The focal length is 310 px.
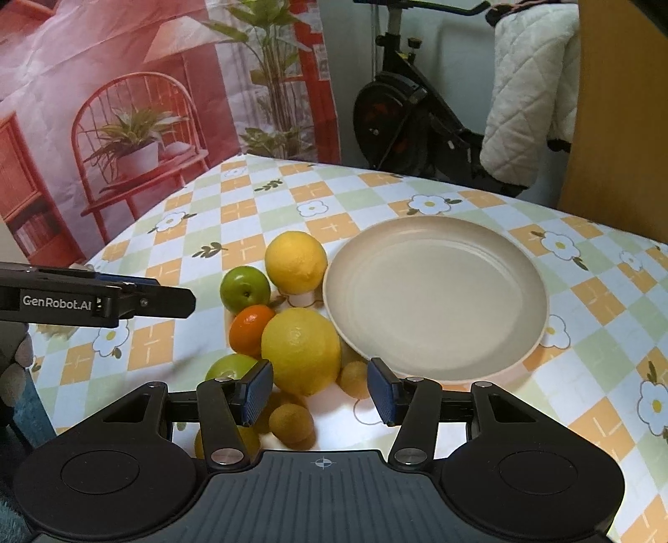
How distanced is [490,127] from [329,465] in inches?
32.35

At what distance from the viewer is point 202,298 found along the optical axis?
12.29 inches

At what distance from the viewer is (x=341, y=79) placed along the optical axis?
1237mm

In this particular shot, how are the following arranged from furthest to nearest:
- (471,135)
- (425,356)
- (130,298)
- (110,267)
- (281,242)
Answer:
1. (471,135)
2. (110,267)
3. (281,242)
4. (425,356)
5. (130,298)

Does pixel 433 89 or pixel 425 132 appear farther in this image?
pixel 425 132

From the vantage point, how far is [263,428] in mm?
204

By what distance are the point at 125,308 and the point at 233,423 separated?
11.3cm

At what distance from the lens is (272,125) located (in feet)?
3.12

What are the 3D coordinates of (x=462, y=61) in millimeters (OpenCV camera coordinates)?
(589, -956, 928)

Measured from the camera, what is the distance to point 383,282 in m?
0.28

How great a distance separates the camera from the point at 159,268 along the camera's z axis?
36.5cm

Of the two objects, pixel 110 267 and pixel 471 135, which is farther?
pixel 471 135

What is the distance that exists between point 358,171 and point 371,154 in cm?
98.1

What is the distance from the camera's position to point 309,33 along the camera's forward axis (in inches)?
31.23

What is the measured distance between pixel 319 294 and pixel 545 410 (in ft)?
0.72

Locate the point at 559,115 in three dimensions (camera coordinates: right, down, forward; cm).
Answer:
(53.9, -39.8, 46.0)

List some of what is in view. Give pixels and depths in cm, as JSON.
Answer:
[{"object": "green apple", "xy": [245, 289], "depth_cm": 25.6}, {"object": "plate", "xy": [439, 247], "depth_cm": 30.1}, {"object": "tabletop", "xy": [585, 301], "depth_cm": 22.6}]

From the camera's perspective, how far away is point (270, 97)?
888 millimetres
